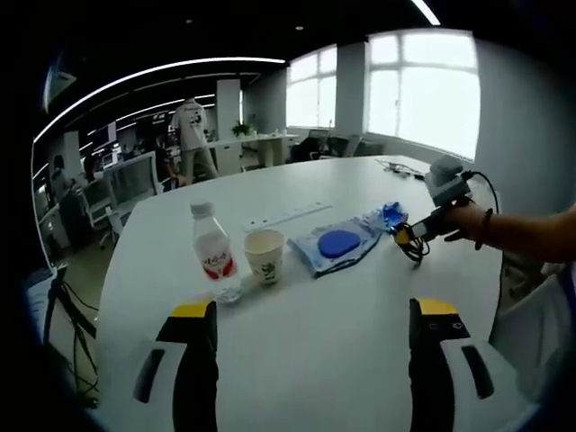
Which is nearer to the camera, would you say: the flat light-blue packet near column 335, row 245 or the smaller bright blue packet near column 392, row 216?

the flat light-blue packet

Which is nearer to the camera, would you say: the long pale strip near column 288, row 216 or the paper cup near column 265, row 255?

the paper cup

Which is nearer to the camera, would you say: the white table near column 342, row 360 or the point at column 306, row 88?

the white table near column 342, row 360

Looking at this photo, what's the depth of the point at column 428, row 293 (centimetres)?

29.5 cm

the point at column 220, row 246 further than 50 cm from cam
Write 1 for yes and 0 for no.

0

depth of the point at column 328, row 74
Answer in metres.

2.758 m

